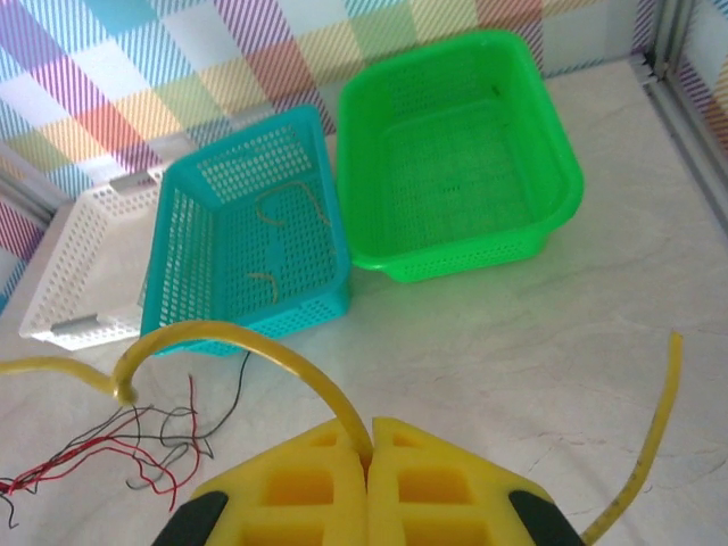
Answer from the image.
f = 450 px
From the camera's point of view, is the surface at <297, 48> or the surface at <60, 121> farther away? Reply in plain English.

The surface at <60, 121>, I'd say.

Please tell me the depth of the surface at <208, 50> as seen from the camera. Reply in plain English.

683 millimeters from the camera.

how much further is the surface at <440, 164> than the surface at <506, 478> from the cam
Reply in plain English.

About 579 millimeters further away.

